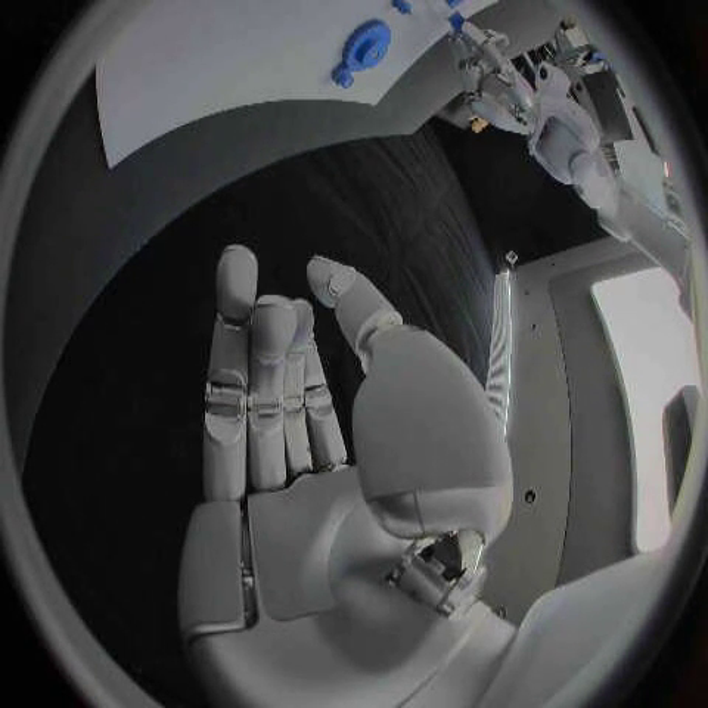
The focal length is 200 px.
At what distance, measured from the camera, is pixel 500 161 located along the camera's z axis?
4.526 ft

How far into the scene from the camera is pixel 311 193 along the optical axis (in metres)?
0.70

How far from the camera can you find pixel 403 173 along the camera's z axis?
1.08 m

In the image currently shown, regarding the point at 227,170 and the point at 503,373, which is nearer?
the point at 227,170

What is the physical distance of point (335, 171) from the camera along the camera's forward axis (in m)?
0.77

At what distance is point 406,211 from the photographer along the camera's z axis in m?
1.04

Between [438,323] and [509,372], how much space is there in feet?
3.21

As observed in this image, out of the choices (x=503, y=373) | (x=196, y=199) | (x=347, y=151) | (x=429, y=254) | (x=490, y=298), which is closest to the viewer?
(x=196, y=199)

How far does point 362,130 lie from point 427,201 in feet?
3.77

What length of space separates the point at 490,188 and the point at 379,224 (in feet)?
6.29

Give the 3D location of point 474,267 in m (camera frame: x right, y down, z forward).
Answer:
(1.204, -0.657, 1.639)

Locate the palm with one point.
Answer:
[317, 516]

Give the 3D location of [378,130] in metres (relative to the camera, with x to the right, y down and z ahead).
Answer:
(0.069, -0.424, 0.359)

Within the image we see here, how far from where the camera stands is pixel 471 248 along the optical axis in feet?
5.42

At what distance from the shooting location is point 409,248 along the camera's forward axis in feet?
3.32

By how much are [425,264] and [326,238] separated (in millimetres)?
661

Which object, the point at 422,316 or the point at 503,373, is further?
the point at 503,373

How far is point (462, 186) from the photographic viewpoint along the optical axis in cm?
180.9
